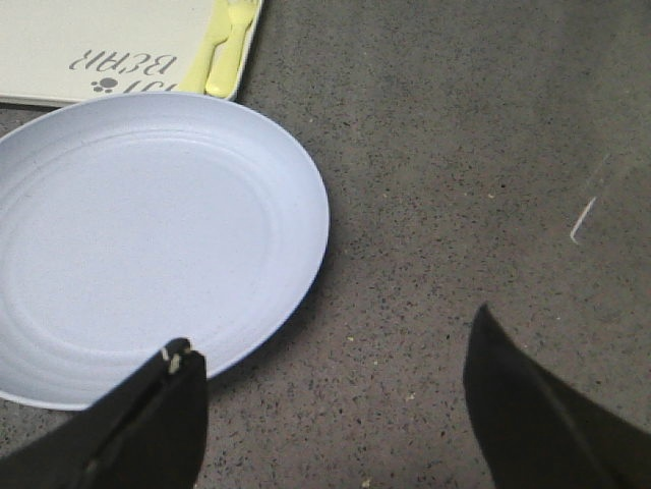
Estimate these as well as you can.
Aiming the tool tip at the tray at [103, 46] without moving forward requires one hundred ninety-four millimetres left and sixty-eight millimetres up.
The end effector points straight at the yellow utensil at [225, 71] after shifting eighty-four millimetres left and fifty millimetres up.
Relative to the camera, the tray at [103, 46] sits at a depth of four hundred thirty-four millimetres.
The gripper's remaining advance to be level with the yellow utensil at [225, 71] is three hundred twenty-nine millimetres.
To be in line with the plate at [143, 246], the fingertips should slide one hundred fourteen millimetres left.
